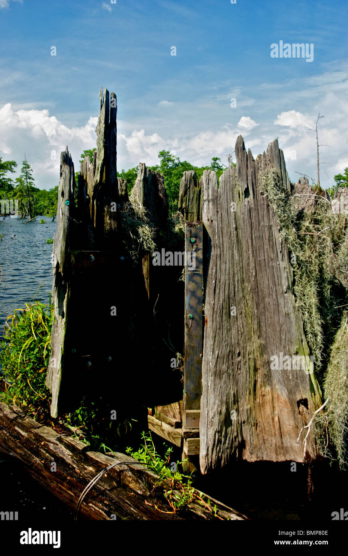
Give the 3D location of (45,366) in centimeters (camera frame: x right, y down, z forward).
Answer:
(-174, 120, 500)

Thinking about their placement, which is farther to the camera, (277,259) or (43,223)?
(43,223)

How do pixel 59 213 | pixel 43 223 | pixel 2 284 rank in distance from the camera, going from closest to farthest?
pixel 59 213, pixel 2 284, pixel 43 223

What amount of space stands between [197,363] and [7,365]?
302cm

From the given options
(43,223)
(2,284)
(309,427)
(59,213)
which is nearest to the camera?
(309,427)

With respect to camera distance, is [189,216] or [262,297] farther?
[189,216]

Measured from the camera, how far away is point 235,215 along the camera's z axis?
12.0 feet

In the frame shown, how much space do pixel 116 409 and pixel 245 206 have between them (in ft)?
9.46

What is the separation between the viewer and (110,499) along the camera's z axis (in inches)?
145

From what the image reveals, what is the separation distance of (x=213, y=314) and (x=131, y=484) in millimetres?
1917

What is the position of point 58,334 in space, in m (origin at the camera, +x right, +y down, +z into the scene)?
(-1.32, 0.65, 4.20)

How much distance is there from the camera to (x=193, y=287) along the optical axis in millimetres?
3830

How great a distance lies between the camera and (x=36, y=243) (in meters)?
32.7

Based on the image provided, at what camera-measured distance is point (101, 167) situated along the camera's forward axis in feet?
13.6

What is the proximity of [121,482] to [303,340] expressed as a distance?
92.0 inches

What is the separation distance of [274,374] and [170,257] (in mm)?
1875

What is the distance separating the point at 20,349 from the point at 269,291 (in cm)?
360

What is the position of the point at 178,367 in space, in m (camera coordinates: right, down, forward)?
(0.05, 1.09, 4.52)

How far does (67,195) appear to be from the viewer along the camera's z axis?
3996 millimetres

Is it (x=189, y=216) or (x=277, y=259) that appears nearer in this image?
(x=277, y=259)

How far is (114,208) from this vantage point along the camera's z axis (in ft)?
14.3

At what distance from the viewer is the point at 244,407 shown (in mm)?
3453

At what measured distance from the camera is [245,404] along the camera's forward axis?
3461 millimetres
